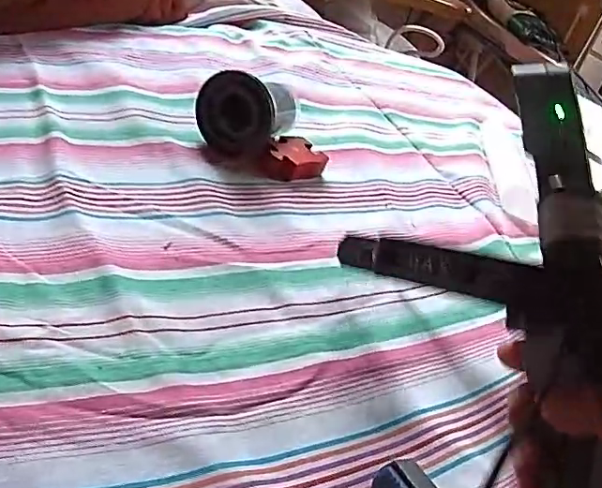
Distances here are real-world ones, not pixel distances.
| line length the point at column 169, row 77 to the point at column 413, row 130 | 24.1 cm. |
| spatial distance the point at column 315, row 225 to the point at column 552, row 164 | 18.1 cm. |
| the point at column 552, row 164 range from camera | 20.5 cm. |
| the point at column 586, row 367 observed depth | 18.1 cm. |
